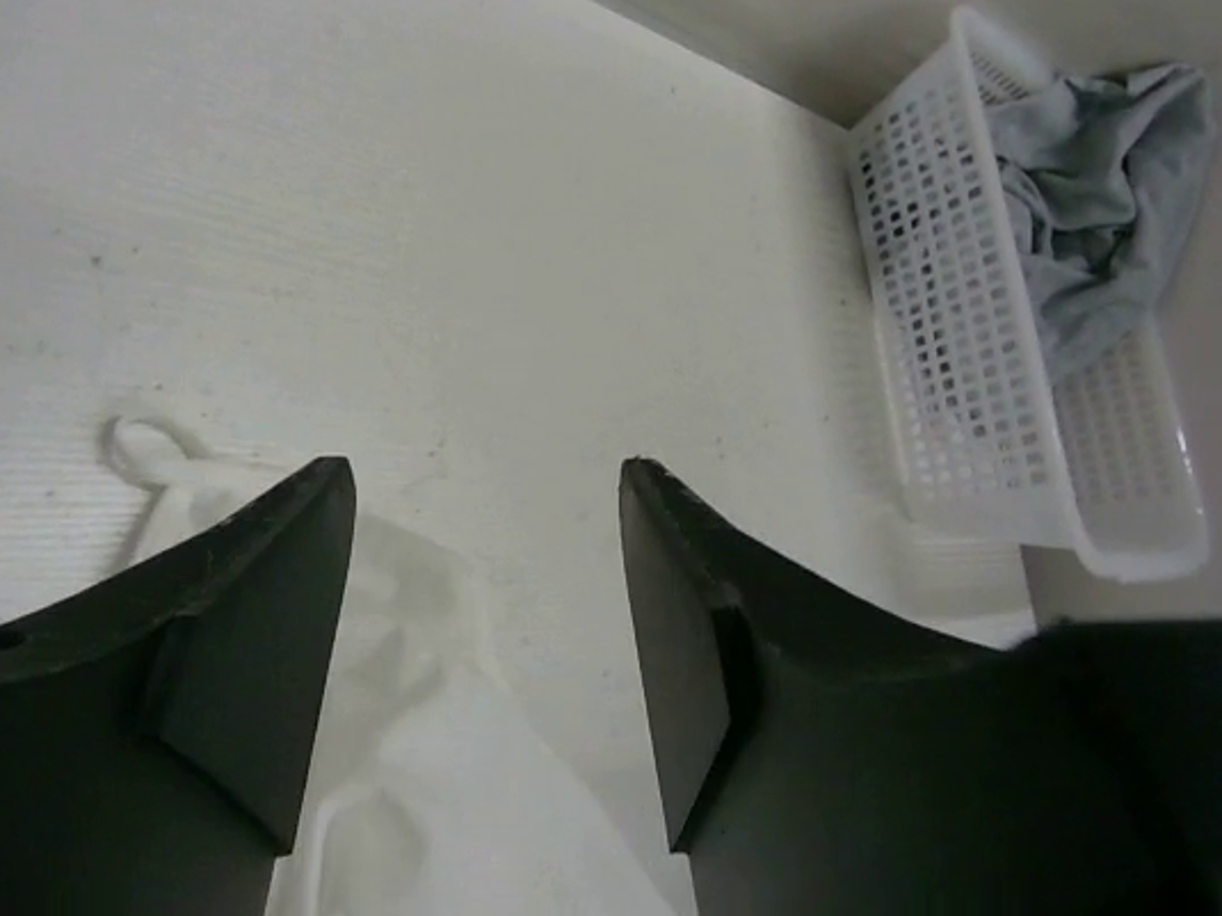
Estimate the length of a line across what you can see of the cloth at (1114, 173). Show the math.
True size: about 17.5 cm
Opposite edges: (1092, 78), (1148, 314)
Size in the image = sqrt((1148 - 1092)^2 + (314 - 78)^2) = 243 px
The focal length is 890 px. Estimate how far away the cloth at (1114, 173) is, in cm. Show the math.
Distance = focal length * true size / size in the image = 890 * 17.5 / 243 = 64.1 cm
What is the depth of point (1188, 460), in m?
0.617
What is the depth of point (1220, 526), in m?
0.600
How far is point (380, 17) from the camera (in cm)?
38.1
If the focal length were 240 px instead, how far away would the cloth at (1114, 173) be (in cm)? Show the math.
Distance = focal length * true size / size in the image = 240 * 17.5 / 243 = 17.3 cm
